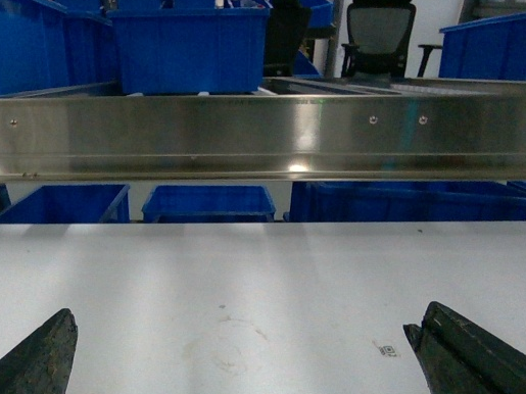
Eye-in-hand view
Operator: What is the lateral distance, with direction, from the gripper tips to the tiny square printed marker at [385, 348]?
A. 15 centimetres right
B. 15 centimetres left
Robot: A. 15 centimetres right
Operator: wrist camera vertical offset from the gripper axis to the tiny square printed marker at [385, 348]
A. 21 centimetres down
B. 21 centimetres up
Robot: A. 21 centimetres down
